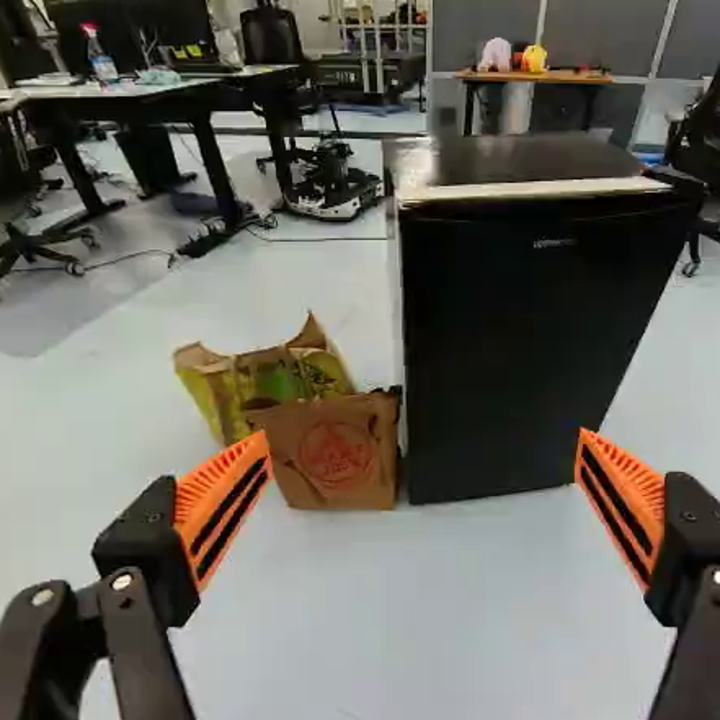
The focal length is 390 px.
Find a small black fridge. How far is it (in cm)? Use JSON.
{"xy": [528, 330], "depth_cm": 67.5}
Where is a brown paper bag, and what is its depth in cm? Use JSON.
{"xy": [330, 453], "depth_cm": 94.0}
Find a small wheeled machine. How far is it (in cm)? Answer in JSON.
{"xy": [330, 185], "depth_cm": 245.3}
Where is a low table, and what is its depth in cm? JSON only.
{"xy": [534, 74], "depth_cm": 247.0}
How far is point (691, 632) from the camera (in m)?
0.091
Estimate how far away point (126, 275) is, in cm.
194.3
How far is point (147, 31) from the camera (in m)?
1.857
